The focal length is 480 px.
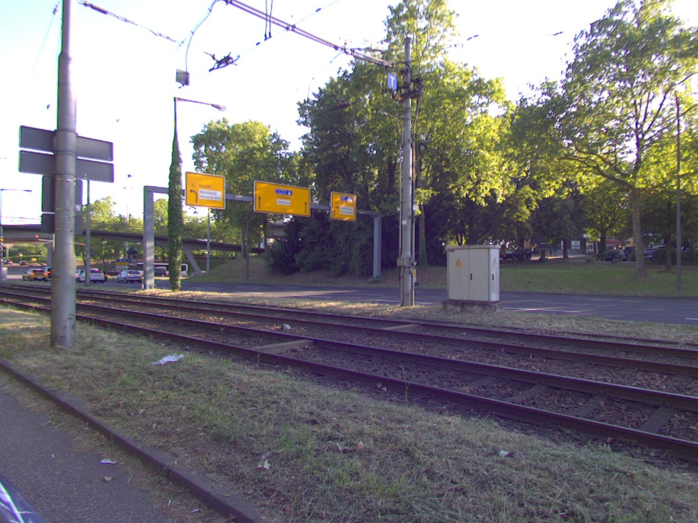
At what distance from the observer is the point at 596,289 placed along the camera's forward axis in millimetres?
26471

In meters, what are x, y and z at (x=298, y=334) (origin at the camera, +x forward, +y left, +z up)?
(10.80, 1.11, -1.59)

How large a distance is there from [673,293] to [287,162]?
3518 cm

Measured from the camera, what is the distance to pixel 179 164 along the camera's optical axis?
2552cm

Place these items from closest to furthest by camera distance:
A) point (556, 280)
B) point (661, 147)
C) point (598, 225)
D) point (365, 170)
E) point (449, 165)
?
point (661, 147), point (556, 280), point (449, 165), point (365, 170), point (598, 225)

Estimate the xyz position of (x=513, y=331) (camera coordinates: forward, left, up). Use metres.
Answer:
(10.40, -3.67, -1.51)

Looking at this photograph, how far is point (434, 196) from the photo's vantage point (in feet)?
125

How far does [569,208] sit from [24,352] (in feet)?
175

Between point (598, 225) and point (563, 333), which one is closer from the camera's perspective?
point (563, 333)

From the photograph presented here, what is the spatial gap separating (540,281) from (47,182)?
94.2 feet

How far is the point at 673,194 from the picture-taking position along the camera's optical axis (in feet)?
95.8

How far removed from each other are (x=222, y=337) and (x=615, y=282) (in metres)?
25.2

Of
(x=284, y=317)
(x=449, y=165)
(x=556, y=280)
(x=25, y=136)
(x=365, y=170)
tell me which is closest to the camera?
(x=25, y=136)

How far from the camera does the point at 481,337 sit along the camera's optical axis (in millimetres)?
10106

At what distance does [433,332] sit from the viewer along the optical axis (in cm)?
1098

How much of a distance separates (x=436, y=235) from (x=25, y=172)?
3678 cm

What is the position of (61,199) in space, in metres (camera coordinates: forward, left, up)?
(8.13, 4.67, 0.98)

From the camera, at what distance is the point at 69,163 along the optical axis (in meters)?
8.23

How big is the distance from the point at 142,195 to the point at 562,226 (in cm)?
4249

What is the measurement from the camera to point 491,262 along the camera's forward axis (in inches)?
478

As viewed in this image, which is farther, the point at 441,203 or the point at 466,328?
the point at 441,203

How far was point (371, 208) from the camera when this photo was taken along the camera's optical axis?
4567 cm

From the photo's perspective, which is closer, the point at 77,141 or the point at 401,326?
the point at 77,141
